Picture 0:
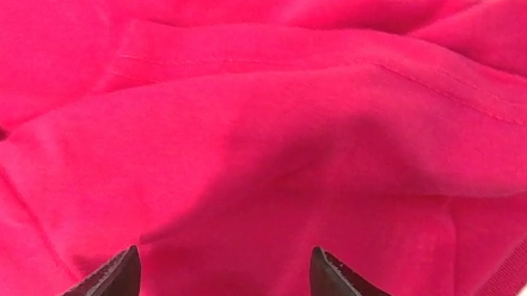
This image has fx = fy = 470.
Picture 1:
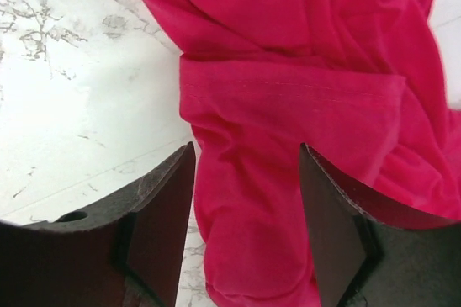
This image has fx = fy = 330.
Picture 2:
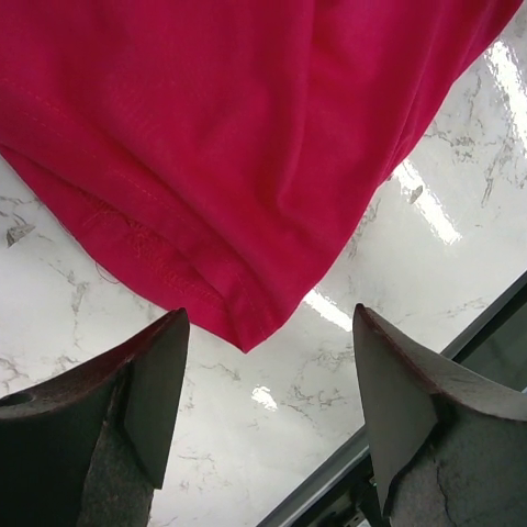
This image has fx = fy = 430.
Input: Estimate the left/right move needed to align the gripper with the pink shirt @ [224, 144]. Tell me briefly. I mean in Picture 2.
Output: About 1.7 cm to the left.
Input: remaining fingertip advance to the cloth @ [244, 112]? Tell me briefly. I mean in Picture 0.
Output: It's 3.7 cm.
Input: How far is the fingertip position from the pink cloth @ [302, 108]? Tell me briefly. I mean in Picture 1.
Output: It measures 6.6 cm.
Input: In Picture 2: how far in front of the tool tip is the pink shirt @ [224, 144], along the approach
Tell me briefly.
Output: Approximately 6.4 cm.
